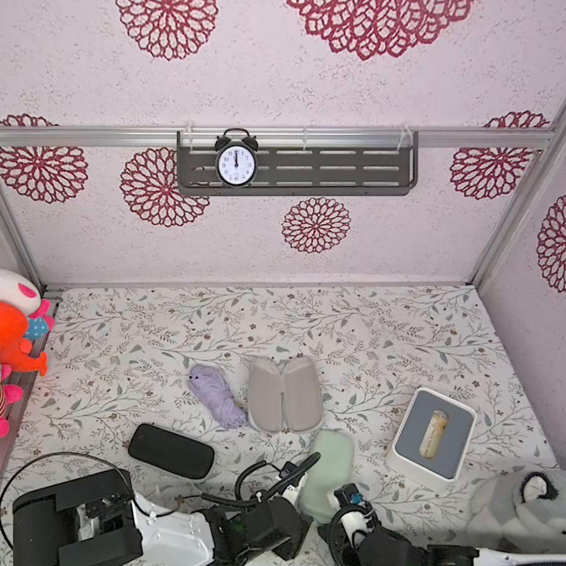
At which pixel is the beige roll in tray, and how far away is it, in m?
(430, 444), 0.929 m
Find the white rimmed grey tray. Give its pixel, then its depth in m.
(432, 436), 0.942 m
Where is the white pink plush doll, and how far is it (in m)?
(5, 286), 0.955 m
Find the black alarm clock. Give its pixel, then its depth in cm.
(237, 164), 91.8 cm
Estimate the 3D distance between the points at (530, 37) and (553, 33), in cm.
4.0
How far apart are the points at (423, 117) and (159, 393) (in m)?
0.802
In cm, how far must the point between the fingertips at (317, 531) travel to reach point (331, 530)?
5.7
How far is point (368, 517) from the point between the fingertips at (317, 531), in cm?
14.2
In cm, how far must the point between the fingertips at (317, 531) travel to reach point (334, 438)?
17.8
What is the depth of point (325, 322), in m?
1.167
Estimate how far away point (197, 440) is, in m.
0.942
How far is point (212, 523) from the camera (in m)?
0.643
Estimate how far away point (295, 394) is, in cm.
102.2
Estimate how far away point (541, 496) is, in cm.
68.6
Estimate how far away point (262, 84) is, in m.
0.889
